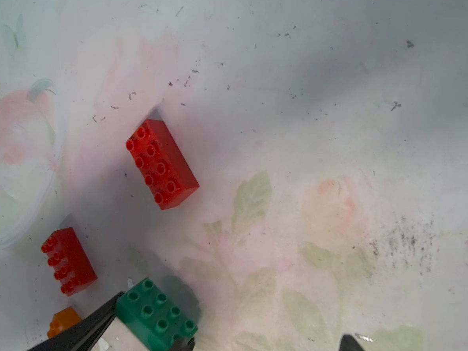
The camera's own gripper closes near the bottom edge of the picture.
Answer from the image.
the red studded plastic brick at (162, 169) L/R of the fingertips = Left
